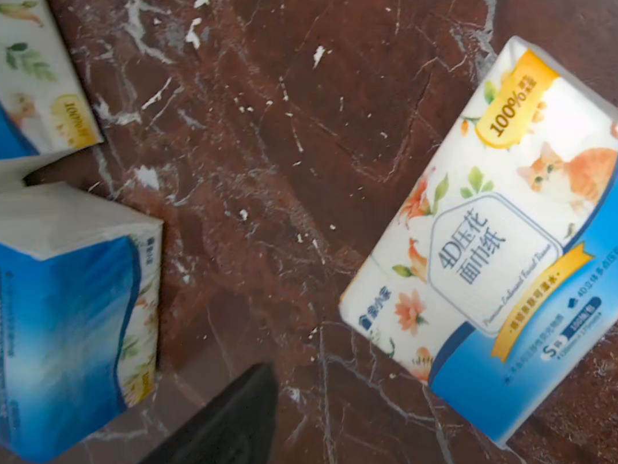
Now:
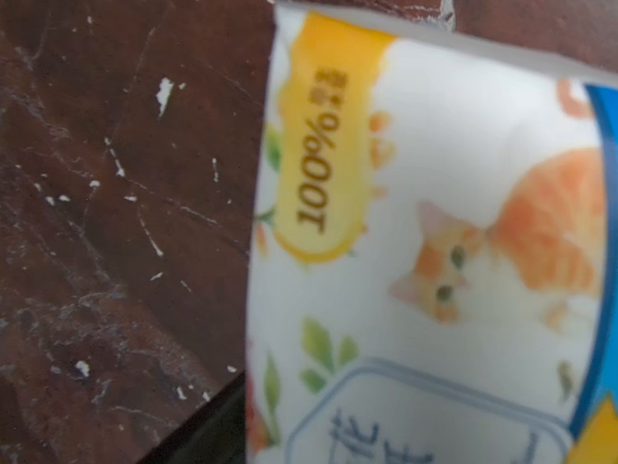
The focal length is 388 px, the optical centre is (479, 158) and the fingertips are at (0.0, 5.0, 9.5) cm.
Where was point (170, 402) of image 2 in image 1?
[292, 242]
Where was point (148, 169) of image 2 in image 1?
[302, 98]
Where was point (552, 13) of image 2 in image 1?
[549, 37]
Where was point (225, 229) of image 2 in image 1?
[342, 140]
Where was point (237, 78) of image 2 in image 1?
[362, 51]
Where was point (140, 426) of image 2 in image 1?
[272, 256]
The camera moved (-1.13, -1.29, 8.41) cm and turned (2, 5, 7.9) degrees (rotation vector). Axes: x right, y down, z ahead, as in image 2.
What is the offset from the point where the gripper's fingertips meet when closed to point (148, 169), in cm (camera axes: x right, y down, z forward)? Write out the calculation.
Match in image 1: (302, 98)
Lens distortion: small
With the camera's turn undone = (302, 98) rotated by (-2, -5, -7.9) degrees = (254, 138)
Shift in x = 254 − 148 = 106 px
Pixels from centre = 254 − 479 = -225 px
Depth = (focal length × move right − pixels from centre × move ahead) / shift = (388 × (-1.13) − (-225) × 8.41) / 106 = (-438.44 − (-1892.25)) / 106 = 1453.81 / 106 = 13.7 cm
Right of the camera = (x − centre x) × depth / focal length = (148 − 479) × 13.7 / 388 = -11.7 cm
Down from the camera = (y − centre y) × depth / focal length = (169 − 158) × 13.7 / 388 = 0.4 cm
Offset = (right, down, depth) − fingertips = (-11.7, 0.4, 13.7) − (0.0, 5.0, 9.5) = (-11.7, -4.6, 4.2) cm
If I closed now, would that point be between the fingertips? no
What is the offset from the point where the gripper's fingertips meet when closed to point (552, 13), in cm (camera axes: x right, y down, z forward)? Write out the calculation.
Match in image 1: (549, 37)
Lens distortion: small
With the camera's turn undone = (549, 37) rotated by (-2, -5, -7.9) degrees = (498, 47)
Shift in x = 498 − 552 = -54 px
Pixels from centre = 498 − 479 = 19 px
Depth = (focal length × move right − pixels from centre × move ahead) / shift = (388 × (-1.13) − 19 × 8.41) / (-54) = (-438.44 − 159.79) / (-54) = -598.23 / (-54) = 11.1 cm
Right of the camera ≈ 2.1 cm
Down from the camera ≈ -3.9 cm
Offset = (right, down, depth) − fingertips = (2.1, -3.9, 11.1) − (0.0, 5.0, 9.5) = (2.1, -8.9, 1.6) cm
If I closed now, would that point be between the fingertips? no
